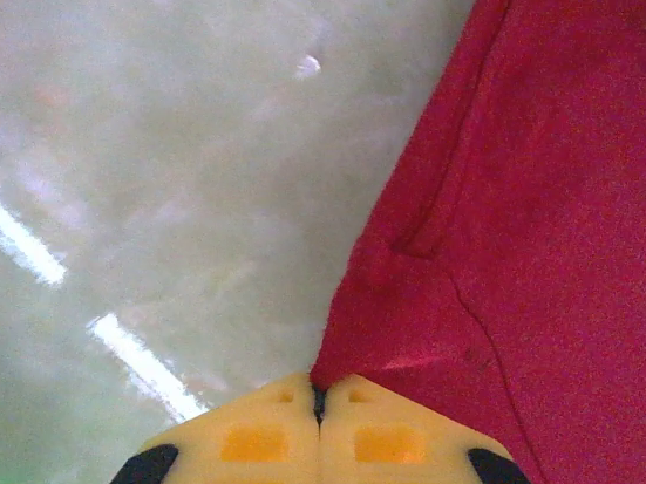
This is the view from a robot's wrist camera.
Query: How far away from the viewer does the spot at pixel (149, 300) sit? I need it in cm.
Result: The depth is 14.5 centimetres.
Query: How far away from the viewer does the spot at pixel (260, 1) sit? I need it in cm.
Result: The depth is 13.2 centimetres.
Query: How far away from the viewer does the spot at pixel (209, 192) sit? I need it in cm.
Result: The depth is 14.2 centimetres.
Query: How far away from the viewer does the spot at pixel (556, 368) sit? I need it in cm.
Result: The depth is 18.8 centimetres.
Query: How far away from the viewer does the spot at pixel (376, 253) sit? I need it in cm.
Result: The depth is 15.7 centimetres.
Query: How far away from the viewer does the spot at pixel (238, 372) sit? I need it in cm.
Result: The depth is 15.9 centimetres.
